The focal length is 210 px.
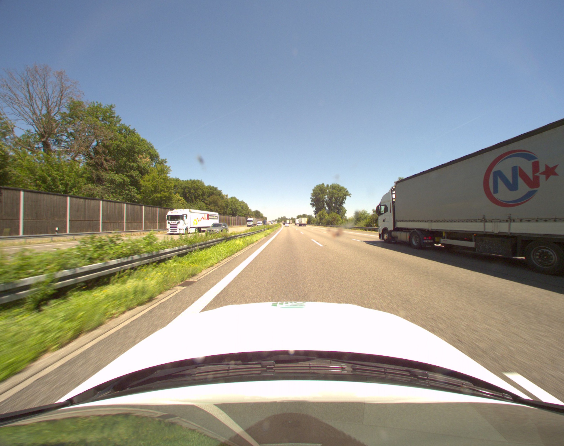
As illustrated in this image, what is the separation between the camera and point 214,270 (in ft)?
23.7

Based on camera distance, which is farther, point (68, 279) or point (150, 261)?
point (150, 261)

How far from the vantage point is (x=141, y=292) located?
4.32 metres

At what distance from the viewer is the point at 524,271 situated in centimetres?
615

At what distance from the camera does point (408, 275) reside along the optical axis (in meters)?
5.91

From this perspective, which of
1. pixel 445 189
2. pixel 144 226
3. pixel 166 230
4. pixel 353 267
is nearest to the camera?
pixel 353 267

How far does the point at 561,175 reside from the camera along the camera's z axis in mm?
5453

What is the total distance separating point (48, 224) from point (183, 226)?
539 inches

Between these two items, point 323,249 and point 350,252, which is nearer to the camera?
point 350,252

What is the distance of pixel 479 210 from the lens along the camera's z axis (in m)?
7.80

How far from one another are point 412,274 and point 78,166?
115ft

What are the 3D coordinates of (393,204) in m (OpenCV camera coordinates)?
(7.36, -1.18, 14.44)

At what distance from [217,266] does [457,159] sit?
414 inches

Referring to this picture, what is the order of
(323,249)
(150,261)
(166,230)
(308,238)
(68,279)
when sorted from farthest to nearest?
(166,230) > (308,238) > (323,249) > (150,261) > (68,279)

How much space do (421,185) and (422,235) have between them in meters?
2.63

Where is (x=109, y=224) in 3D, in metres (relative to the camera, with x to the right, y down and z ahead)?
(-24.07, 0.37, 28.81)

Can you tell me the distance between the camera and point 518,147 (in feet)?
21.2

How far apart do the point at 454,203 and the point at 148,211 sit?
42.0 metres

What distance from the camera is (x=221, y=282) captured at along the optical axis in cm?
554

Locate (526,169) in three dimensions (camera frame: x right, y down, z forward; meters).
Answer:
(7.13, -1.52, 6.26)

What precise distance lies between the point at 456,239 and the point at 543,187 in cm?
439

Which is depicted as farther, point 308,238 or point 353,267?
point 308,238

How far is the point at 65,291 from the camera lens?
4055 millimetres
